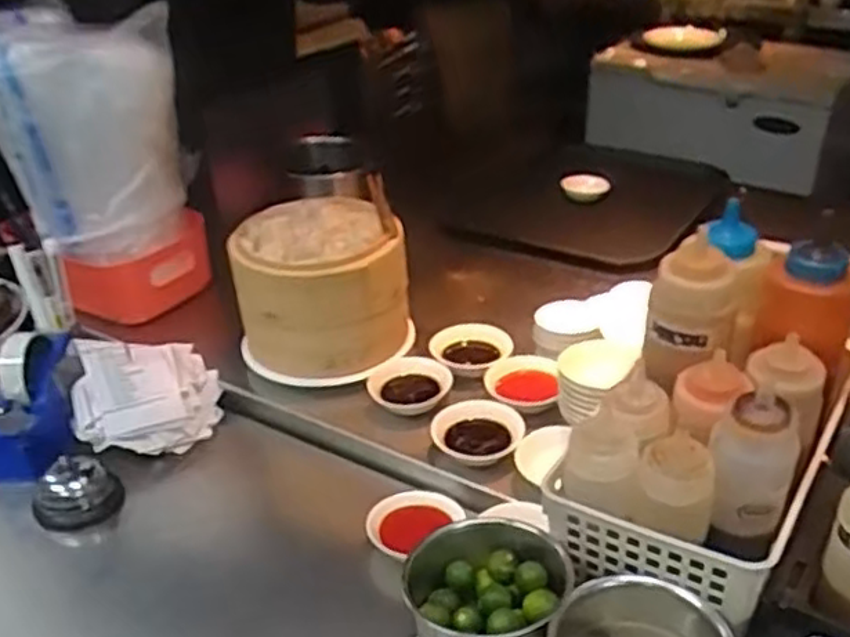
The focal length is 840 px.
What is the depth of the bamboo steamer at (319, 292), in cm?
90.8
